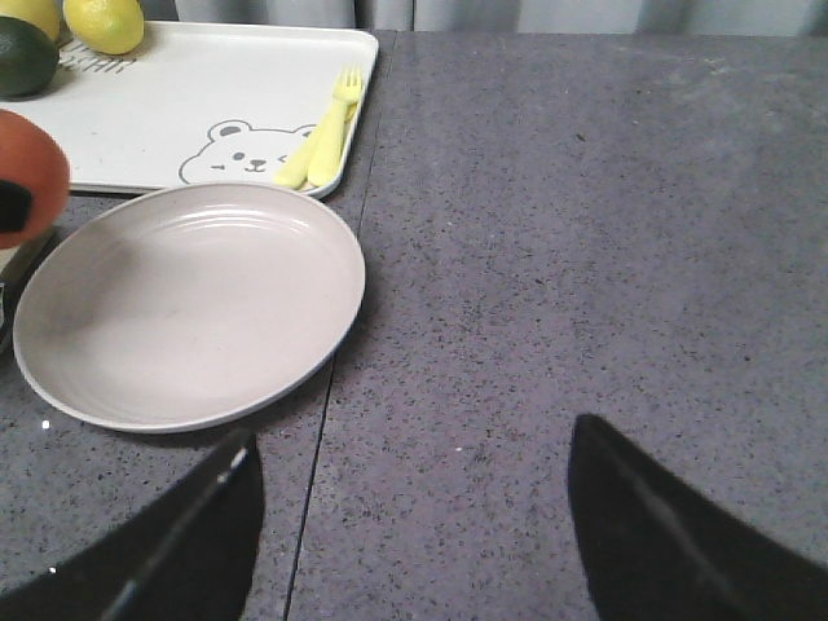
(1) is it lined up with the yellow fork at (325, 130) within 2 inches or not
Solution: No.
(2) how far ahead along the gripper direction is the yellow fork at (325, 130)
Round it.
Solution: 17 inches.
